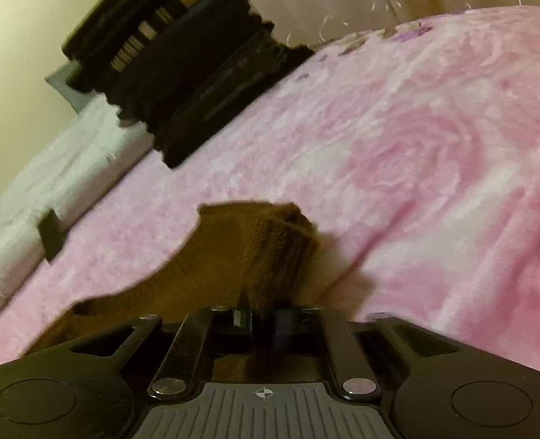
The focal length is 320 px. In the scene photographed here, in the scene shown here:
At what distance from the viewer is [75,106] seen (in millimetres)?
1466

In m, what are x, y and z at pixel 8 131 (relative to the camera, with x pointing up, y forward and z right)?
(0.524, 1.428, -1.564)

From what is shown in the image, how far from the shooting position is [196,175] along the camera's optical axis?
0.50 metres

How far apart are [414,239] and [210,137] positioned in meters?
0.47

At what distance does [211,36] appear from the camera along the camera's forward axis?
49.1 centimetres

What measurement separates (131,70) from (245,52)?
0.21m

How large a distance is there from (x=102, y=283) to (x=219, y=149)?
0.924ft

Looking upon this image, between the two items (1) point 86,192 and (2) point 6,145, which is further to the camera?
(2) point 6,145

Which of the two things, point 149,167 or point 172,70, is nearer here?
point 172,70

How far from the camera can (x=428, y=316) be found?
0.13 m

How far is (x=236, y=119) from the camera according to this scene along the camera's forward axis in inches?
22.28

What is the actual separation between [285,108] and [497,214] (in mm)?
376

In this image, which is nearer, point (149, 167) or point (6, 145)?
point (149, 167)

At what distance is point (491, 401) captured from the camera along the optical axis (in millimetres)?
45

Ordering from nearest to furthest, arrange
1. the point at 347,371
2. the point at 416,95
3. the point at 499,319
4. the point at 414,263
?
the point at 347,371
the point at 499,319
the point at 414,263
the point at 416,95

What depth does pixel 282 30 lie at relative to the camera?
1442 mm

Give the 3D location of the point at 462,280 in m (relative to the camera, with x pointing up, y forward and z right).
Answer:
(-0.029, 0.132, 0.090)

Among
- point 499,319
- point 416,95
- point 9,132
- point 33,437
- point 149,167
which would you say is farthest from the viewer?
point 9,132

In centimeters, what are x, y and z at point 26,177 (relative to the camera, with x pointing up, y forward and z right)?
(19.6, 121.2, -114.7)

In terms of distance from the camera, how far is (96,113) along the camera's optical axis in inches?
49.64

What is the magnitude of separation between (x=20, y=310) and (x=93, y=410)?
848mm

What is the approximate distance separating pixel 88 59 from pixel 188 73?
0.19 m

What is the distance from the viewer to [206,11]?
0.46 metres
